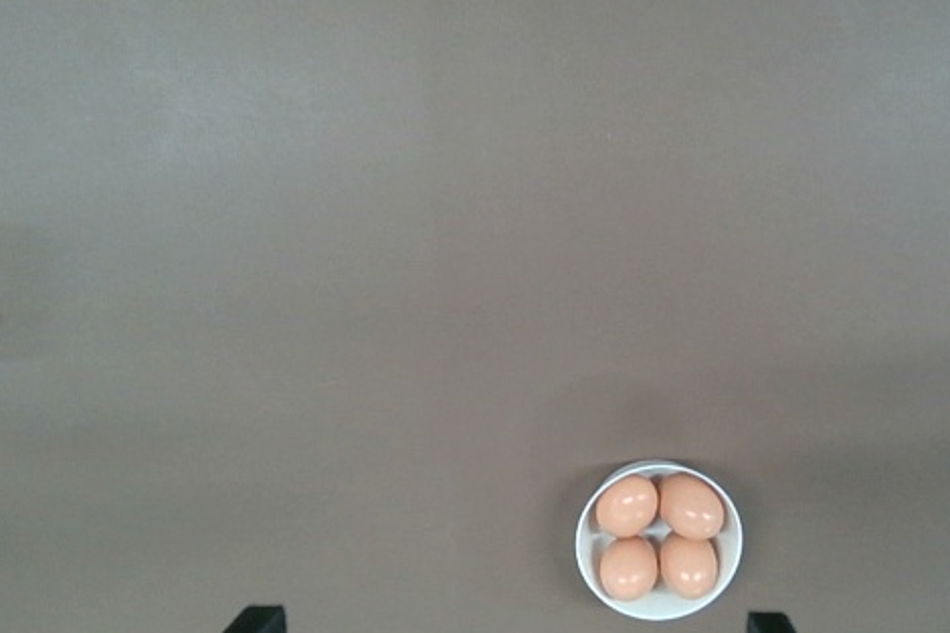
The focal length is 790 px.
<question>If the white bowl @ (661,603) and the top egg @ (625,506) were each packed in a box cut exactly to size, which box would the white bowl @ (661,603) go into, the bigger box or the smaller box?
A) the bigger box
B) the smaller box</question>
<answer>A</answer>
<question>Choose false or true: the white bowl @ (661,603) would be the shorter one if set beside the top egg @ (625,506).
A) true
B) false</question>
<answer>B</answer>
